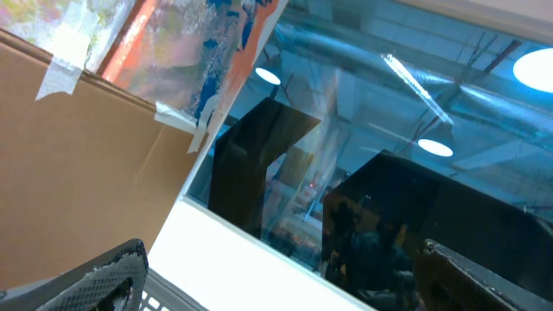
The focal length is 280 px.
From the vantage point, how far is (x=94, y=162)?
1.897 ft

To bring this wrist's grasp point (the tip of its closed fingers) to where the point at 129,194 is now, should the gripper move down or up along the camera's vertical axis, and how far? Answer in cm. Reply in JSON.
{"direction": "down", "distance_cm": 6.5}

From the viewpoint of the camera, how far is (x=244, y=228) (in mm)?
901

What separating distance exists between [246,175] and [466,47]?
2.589 feet

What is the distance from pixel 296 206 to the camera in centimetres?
88.1

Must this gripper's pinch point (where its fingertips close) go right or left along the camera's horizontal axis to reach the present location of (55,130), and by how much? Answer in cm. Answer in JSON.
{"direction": "left", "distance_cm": 38.5}

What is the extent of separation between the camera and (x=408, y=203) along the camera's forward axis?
82.0 cm

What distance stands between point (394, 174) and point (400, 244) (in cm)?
20.3

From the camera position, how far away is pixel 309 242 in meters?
0.856

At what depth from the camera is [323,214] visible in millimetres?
861

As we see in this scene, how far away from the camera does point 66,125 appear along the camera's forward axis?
493 millimetres

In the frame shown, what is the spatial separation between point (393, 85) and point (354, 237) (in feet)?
1.578

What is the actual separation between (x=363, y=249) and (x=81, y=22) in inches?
33.06

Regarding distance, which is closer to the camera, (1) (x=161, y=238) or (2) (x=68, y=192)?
(2) (x=68, y=192)

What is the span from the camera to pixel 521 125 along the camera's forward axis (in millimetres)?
792

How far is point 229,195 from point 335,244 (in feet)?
1.216

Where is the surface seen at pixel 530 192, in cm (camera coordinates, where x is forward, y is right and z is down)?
(76.3, 69.3, 10.0)

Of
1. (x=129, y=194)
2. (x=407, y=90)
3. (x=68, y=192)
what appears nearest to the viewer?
(x=68, y=192)

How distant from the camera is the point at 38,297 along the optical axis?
0.060m

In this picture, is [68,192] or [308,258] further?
[308,258]

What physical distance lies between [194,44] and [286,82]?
1.139ft

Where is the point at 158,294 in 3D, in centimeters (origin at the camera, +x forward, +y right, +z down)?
(59.0, -25.5, 29.3)

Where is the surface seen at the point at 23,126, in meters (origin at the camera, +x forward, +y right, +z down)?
(0.436, -0.401, -0.046)

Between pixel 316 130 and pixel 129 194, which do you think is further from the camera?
pixel 316 130

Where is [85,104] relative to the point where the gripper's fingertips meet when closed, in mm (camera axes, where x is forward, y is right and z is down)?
(411, -352, -128)

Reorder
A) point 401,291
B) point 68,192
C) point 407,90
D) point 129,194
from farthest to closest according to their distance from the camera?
point 407,90 > point 401,291 > point 129,194 > point 68,192

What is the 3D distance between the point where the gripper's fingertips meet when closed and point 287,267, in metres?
0.782
